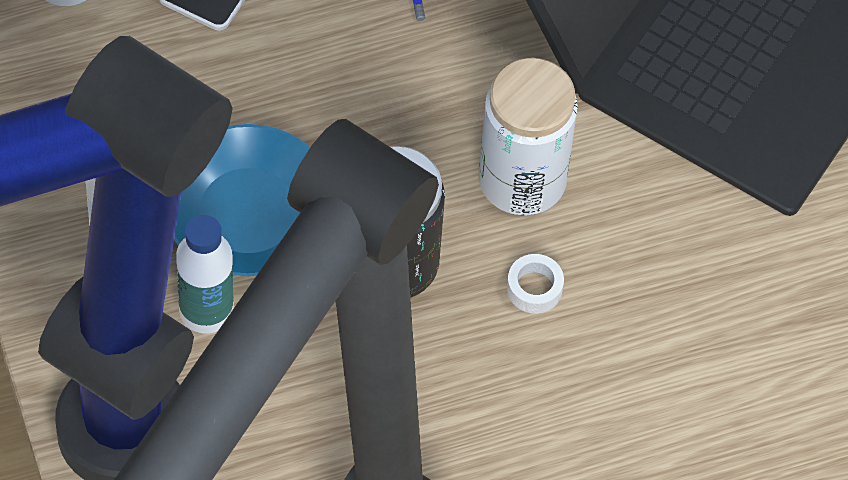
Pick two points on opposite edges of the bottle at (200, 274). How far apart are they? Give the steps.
True span ≈ 4.6 cm
Endpoints: (177, 275), (232, 273)
Span in pixels = √((232 - 177)² + (275 - 273)²) = 55 px
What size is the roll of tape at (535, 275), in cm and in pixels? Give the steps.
True span ≈ 5.2 cm
Endpoints: (535, 254), (535, 312)
Span in pixels = 312 - 254 = 58 px
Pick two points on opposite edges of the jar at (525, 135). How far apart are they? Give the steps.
True span ≈ 7.6 cm
Endpoints: (483, 132), (572, 140)
Span in pixels = √((572 - 483)² + (140 - 132)²) = 89 px
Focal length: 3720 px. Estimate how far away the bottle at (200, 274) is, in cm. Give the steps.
Distance from the camera = focal length × true span / span in pixels = 3720 × 4.6 / 55 = 311.1 cm
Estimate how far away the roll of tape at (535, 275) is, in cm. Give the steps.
Distance from the camera = focal length × true span / span in pixels = 3720 × 5.2 / 58 = 333.5 cm
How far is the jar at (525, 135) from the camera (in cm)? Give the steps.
Distance from the camera = focal length × true span / span in pixels = 3720 × 7.6 / 89 = 317.7 cm
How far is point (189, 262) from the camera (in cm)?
309.9
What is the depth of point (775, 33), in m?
3.343
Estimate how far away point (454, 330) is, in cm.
320.5
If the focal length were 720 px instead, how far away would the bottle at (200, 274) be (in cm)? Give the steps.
Distance from the camera = focal length × true span / span in pixels = 720 × 4.6 / 55 = 60.2 cm
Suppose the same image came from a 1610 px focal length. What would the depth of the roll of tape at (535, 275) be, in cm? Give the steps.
Distance from the camera = focal length × true span / span in pixels = 1610 × 5.2 / 58 = 144.3 cm
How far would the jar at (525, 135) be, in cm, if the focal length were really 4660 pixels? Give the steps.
Distance from the camera = focal length × true span / span in pixels = 4660 × 7.6 / 89 = 397.9 cm
